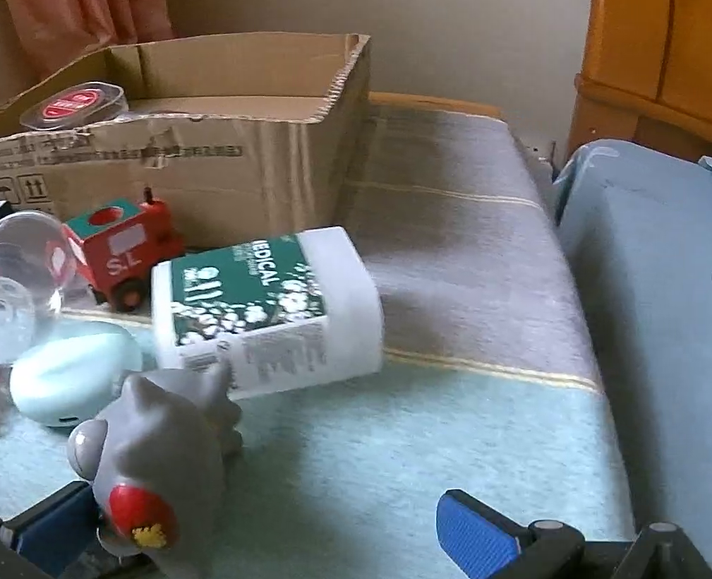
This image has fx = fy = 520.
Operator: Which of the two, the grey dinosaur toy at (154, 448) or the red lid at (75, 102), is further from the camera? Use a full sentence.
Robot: Given the grey dinosaur toy at (154, 448) and the red lid at (75, 102), the farther one from the lens is the red lid.
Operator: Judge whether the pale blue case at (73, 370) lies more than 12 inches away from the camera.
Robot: no
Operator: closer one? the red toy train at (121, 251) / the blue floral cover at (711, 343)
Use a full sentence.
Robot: Between the red toy train at (121, 251) and the blue floral cover at (711, 343), the one that comes first in depth is the red toy train.
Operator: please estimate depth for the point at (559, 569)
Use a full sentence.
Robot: The z-distance from the camera to the point at (559, 569) is 2.9 inches.
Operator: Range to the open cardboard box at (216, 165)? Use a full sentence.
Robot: The estimated depth of the open cardboard box at (216, 165) from the camera is 9.5 inches.
